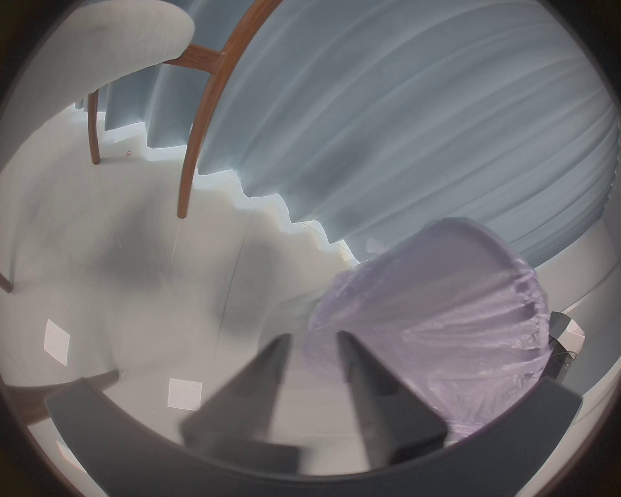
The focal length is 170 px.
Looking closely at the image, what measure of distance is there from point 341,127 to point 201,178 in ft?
1.521

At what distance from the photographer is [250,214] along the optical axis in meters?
0.558

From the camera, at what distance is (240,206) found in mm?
536

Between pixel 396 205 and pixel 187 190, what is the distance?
617mm

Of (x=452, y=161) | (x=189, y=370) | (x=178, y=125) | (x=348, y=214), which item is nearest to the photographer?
(x=189, y=370)

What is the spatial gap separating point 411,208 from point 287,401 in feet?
2.636

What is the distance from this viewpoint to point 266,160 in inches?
16.51

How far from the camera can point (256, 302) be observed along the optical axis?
44.3 centimetres

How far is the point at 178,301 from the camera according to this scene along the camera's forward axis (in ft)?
0.997

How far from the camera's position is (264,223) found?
0.588 m

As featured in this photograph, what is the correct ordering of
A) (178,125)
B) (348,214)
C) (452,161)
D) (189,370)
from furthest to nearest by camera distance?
1. (348,214)
2. (452,161)
3. (178,125)
4. (189,370)

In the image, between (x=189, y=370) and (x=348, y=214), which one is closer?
(x=189, y=370)

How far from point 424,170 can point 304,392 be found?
2.627ft

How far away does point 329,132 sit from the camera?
0.406 m

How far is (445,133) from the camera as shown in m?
0.362

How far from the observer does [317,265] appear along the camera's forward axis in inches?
27.73

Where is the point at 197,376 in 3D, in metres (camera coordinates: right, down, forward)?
(-0.246, 0.274, 0.263)

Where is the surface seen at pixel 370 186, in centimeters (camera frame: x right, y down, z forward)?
(21.8, -23.4, 57.9)

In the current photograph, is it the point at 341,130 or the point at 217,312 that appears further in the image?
the point at 341,130

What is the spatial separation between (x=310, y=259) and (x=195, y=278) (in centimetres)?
44.3

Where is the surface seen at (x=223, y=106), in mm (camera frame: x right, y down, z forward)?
(-202, -328, 282)

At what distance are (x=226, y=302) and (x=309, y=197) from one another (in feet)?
1.318

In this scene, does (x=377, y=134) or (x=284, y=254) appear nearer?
(x=377, y=134)
